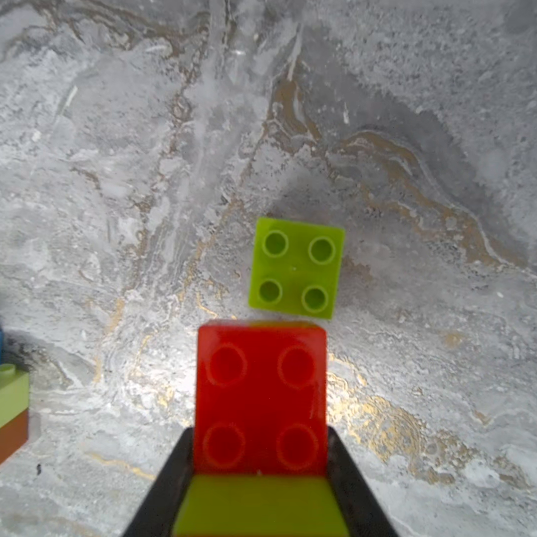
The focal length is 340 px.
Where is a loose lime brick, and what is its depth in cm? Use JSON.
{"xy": [296, 269], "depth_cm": 11.8}
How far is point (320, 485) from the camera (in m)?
0.07
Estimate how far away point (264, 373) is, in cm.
7.7
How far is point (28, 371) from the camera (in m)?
0.18
